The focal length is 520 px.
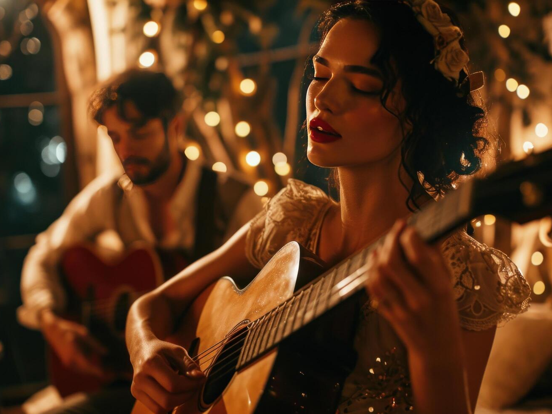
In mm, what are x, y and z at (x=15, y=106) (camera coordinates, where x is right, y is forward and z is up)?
(-1729, 3471, 668)

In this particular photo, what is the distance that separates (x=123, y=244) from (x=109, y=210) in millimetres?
155

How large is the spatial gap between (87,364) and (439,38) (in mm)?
1774

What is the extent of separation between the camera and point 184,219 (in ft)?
6.29

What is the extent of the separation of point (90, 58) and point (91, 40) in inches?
4.3

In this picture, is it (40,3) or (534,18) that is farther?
(40,3)

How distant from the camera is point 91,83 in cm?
308

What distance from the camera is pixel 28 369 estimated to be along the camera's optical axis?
3448mm

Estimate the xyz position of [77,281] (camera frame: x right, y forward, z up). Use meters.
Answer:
(-0.82, 2.16, -0.31)

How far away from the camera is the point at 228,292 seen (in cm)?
106

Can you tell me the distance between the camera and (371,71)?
90 centimetres

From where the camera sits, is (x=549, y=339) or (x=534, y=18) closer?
(x=549, y=339)

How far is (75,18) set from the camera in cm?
301

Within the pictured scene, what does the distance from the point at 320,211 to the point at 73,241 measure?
150 centimetres

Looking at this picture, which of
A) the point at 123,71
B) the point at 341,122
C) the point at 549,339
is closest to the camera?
the point at 341,122

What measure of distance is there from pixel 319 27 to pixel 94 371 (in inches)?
62.7

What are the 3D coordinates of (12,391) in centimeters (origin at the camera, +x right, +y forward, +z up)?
(-167, 331, -117)

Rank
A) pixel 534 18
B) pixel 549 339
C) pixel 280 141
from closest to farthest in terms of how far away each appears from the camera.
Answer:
pixel 549 339 → pixel 534 18 → pixel 280 141

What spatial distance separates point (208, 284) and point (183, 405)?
319 mm

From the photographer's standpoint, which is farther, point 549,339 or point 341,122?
point 549,339

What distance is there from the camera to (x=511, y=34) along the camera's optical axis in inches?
89.6

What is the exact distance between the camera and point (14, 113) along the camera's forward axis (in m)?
3.47

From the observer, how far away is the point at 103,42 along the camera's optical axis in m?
2.94
